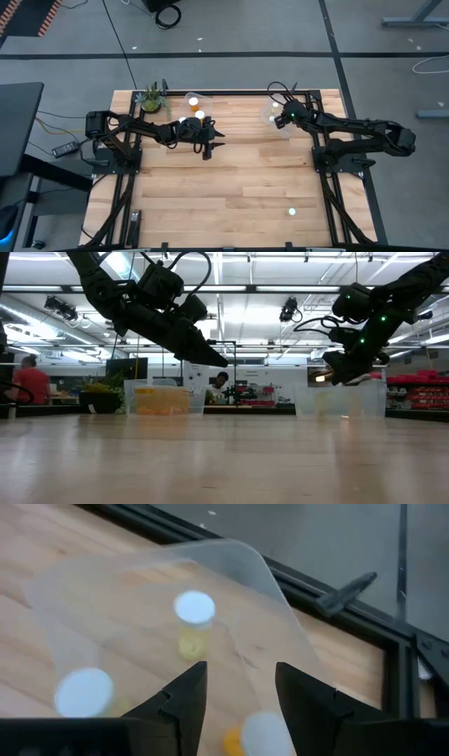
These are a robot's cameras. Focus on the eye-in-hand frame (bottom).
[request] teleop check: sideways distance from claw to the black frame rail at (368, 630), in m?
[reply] right by 0.141 meters
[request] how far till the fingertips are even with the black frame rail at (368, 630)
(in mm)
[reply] 124 millimeters
